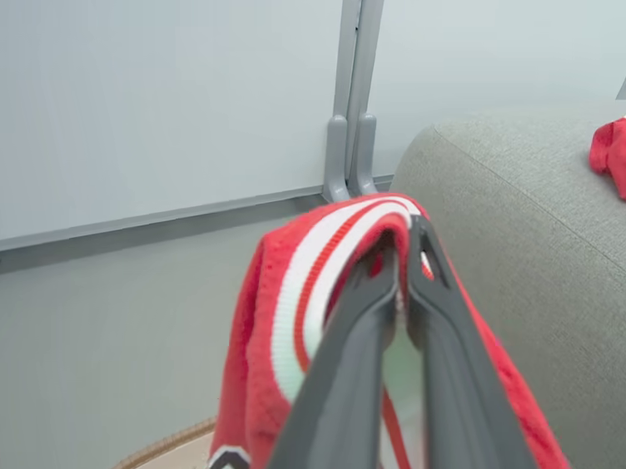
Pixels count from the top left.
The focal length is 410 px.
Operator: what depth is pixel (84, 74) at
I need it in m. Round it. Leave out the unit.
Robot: 0.60
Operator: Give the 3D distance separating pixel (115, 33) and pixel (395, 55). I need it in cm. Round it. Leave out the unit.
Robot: 47
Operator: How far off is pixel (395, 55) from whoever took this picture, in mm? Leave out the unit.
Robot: 757
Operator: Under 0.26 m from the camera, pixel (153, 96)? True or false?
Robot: False
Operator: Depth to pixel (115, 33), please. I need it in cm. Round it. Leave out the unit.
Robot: 58
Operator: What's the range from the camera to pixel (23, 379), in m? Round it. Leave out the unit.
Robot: 0.61
